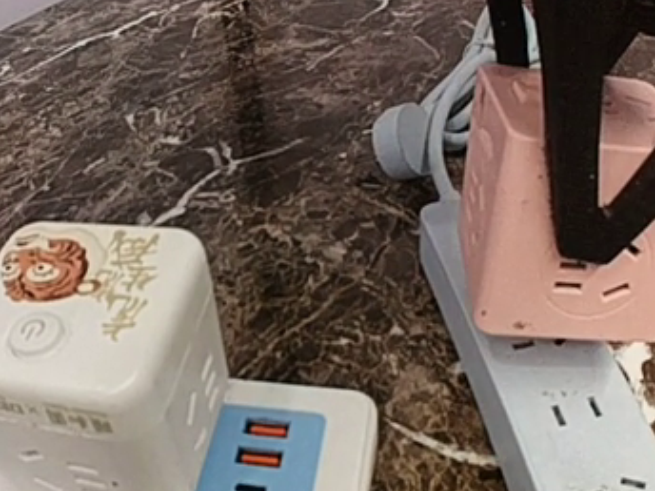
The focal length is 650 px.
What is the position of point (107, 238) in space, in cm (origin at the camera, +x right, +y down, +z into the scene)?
(-5.5, -0.2, 15.7)

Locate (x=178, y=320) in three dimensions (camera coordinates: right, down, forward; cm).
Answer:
(-3.3, 1.7, 14.1)

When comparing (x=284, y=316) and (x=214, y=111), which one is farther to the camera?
(x=214, y=111)

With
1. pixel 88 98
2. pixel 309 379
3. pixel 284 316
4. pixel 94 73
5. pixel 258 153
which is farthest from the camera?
pixel 94 73

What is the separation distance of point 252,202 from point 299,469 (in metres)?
0.169

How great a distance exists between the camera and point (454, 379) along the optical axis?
231mm

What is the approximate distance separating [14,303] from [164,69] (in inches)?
13.26

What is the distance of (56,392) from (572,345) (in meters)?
0.159

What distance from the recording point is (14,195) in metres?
0.334

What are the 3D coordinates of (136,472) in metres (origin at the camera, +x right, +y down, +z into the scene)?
(-0.043, 0.052, 0.137)

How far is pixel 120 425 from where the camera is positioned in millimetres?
126

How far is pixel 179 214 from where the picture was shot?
31.2 centimetres

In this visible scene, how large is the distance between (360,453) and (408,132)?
0.573 ft

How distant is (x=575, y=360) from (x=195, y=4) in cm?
47.5

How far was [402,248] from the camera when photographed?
11.29 inches

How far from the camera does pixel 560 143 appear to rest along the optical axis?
0.443 ft

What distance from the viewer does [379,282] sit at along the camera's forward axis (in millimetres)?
270

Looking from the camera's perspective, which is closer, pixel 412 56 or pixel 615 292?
pixel 615 292

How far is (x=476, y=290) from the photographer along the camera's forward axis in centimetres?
17.4

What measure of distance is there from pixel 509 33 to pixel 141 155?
23.2 centimetres

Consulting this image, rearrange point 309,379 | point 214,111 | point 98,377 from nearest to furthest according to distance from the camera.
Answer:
point 98,377 → point 309,379 → point 214,111

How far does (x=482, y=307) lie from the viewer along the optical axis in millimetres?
173

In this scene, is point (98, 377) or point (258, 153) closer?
point (98, 377)
